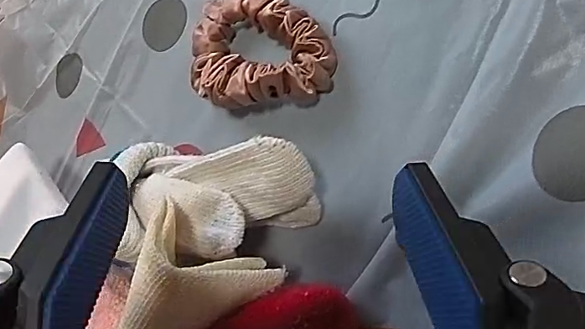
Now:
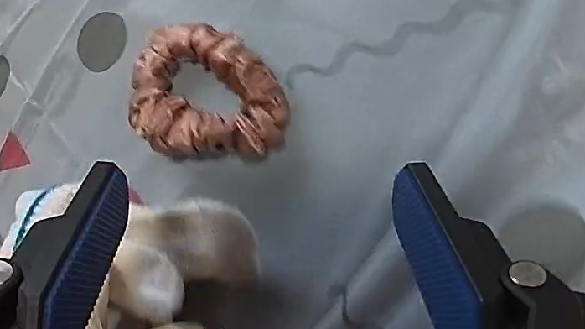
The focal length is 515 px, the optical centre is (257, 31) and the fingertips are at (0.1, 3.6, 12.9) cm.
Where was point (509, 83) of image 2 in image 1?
[531, 0]
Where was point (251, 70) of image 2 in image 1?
[296, 20]
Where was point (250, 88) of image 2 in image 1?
[296, 37]
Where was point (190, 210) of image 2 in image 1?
[250, 149]
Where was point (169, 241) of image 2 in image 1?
[231, 180]
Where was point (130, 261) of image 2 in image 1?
[195, 203]
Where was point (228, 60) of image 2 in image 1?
[275, 15]
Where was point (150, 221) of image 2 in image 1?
[214, 164]
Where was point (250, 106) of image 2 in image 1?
[298, 53]
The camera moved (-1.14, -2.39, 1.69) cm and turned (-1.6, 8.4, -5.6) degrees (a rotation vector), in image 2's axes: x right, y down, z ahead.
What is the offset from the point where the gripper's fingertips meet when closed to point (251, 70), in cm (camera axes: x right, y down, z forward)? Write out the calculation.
In image 1: (296, 20)
Lens distortion: small
Without the rotation = (296, 20) rotated by (1.6, -8.4, 5.6) degrees = (222, 6)
Disparity in y = 6 - 70 = -64 px
Pixels from centre = 6 - 31 = -25 px
Depth = (focal length * move down - pixels from centre * move ahead) / disparity = (515 * (-2.39) - (-25) * 1.69) / (-64) = (-1230.85 - (-42.25)) / (-64) = -1188.6 / (-64) = 18.6 cm
Right of the camera = (x - centre x) * depth / focal length = (251 - 257) * 18.6 / 515 = -0.2 cm
Down from the camera = (y - centre y) * depth / focal length = (70 - 31) * 18.6 / 515 = 1.4 cm
Offset = (right, down, depth) - fingertips = (-0.2, 1.4, 18.6) - (0.1, 3.6, 12.9) = (-0.3, -2.2, 5.7) cm
Between the fingers? no
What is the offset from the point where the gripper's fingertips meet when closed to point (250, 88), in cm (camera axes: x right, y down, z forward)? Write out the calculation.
In image 1: (296, 37)
Lens distortion: small
Without the rotation = (296, 37) rotated by (1.6, -8.4, 5.6) degrees = (220, 23)
Disparity in y = 23 - 88 = -65 px
Pixels from centre = 23 - 31 = -8 px
Depth = (focal length * move down - pixels from centre * move ahead) / disparity = (515 * (-2.39) - (-8) * 1.69) / (-65) = (-1230.85 - (-13.52)) / (-65) = -1217.33 / (-65) = 18.7 cm
Right of the camera = (x - centre x) * depth / focal length = (250 - 257) * 18.7 / 515 = -0.3 cm
Down from the camera = (y - centre y) * depth / focal length = (88 - 31) * 18.7 / 515 = 2.1 cm
Offset = (right, down, depth) - fingertips = (-0.3, 2.1, 18.7) - (0.1, 3.6, 12.9) = (-0.4, -1.5, 5.8) cm
Between the fingers? no
